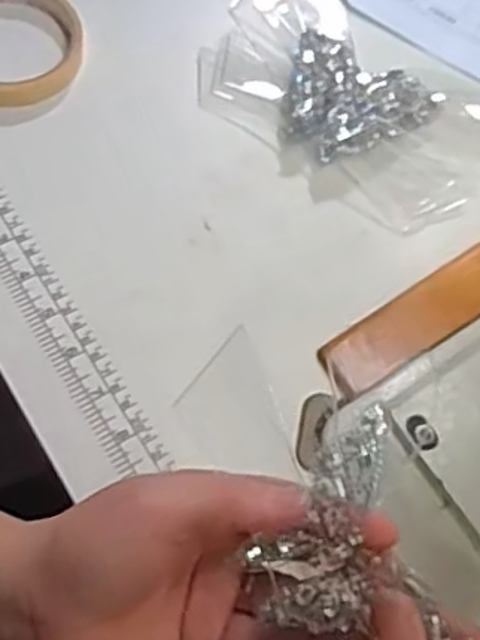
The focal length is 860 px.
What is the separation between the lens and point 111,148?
501 mm

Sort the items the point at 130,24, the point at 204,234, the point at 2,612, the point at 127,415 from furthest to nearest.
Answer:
1. the point at 130,24
2. the point at 204,234
3. the point at 127,415
4. the point at 2,612

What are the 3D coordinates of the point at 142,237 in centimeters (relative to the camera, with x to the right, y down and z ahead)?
(-5.5, -4.6, 47.8)

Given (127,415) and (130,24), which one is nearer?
(127,415)

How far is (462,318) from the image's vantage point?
0.469m

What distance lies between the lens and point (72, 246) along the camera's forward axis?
1.539 ft

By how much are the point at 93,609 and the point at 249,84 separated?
32.9 cm

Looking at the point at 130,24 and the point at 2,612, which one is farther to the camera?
the point at 130,24

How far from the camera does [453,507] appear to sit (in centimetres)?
42.9

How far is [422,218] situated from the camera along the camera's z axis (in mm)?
509

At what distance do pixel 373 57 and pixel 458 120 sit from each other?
0.070 m

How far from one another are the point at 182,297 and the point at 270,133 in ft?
0.403

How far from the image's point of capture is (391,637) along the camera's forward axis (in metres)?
0.289

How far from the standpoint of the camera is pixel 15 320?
1.472 ft

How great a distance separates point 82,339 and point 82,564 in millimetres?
157

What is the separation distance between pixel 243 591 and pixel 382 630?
70mm

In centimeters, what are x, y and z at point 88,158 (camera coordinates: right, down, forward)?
(-8.8, -9.4, 49.6)

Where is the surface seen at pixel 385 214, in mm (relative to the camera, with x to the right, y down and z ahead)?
(86, -63, 508)

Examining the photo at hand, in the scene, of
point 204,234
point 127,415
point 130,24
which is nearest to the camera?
point 127,415

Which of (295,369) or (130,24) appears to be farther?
(130,24)

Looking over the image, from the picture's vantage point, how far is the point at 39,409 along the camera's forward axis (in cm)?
42.9

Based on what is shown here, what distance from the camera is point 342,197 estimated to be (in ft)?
1.673

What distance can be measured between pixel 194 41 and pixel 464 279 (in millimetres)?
224
